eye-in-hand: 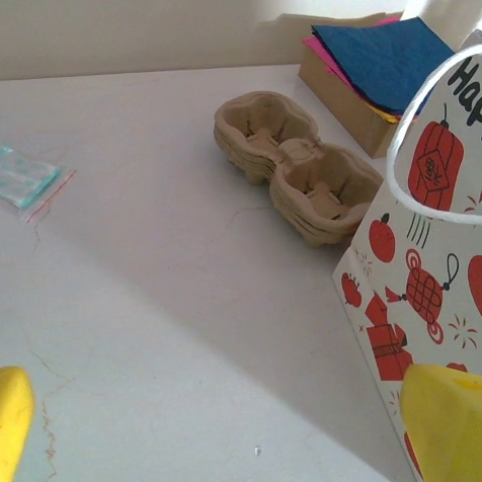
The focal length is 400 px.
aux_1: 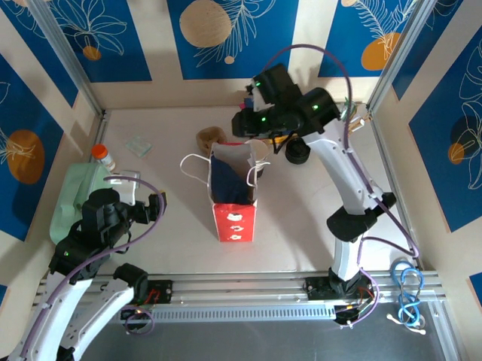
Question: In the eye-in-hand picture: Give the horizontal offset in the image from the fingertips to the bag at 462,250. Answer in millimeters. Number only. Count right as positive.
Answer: 145

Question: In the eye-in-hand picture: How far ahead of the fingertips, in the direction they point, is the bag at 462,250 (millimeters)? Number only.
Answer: 136

